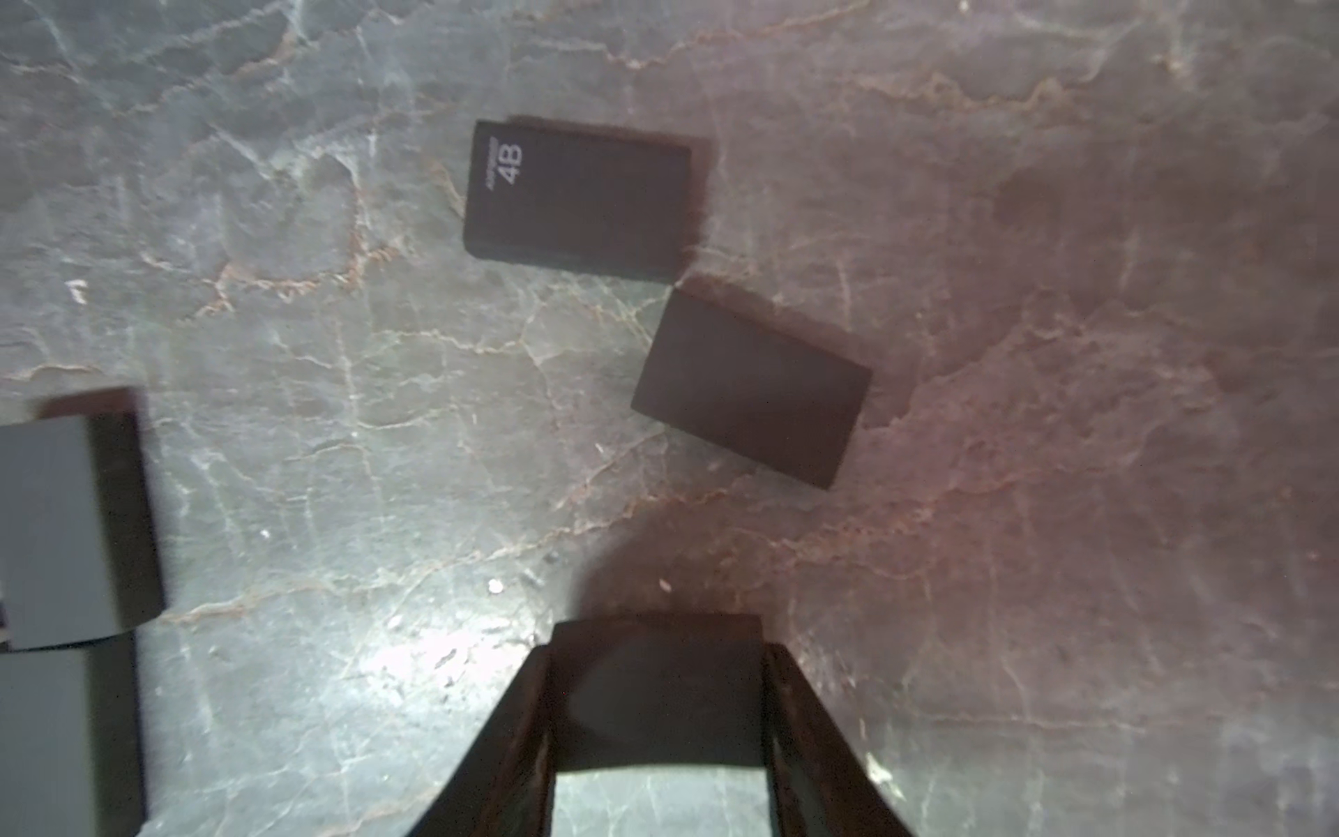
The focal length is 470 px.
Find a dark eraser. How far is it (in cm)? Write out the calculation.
Position in the image: (760, 393)
Endpoints: (650, 348), (851, 431)
Size in the image = √((851 − 650)² + (431 − 348)²) = 217 px
Real size ≈ 4.4 cm
Distance = focal length × real size / size in the image = 470 × 4.4 / 217 = 9.5 cm
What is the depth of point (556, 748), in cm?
8.9
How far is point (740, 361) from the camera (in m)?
0.10
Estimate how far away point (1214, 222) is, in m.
0.10
